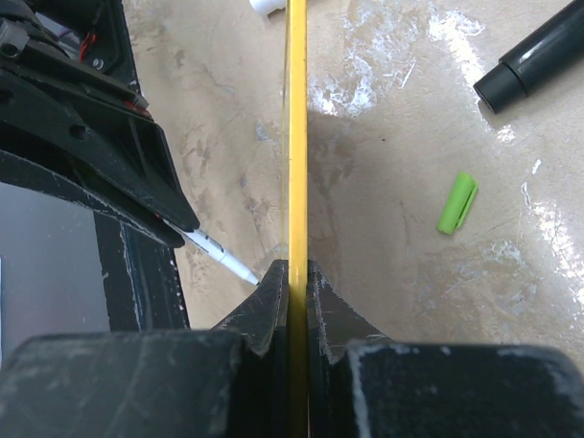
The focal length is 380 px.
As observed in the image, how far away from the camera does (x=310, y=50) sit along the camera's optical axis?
33.7 cm

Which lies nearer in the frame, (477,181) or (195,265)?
(477,181)

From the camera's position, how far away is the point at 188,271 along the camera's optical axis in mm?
383

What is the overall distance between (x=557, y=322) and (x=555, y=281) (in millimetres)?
24

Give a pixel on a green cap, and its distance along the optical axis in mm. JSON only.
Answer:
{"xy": [457, 202], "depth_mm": 248}

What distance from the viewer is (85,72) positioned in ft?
0.70

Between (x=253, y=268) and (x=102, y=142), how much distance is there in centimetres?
17.7

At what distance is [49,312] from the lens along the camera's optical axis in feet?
1.62

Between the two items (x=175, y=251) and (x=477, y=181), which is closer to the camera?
(x=477, y=181)

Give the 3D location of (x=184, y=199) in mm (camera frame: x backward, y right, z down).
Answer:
(-235, -66, -12)

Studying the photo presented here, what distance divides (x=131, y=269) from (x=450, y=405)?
437 millimetres

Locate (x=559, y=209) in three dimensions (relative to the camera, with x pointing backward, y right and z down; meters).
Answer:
(-0.225, 0.164, -0.006)

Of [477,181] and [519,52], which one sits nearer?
[519,52]

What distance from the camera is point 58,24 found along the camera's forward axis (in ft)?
1.66

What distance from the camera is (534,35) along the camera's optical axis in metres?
0.22

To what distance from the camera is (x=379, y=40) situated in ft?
0.99

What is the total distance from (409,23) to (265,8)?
138 millimetres

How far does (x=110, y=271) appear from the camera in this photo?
1.438ft
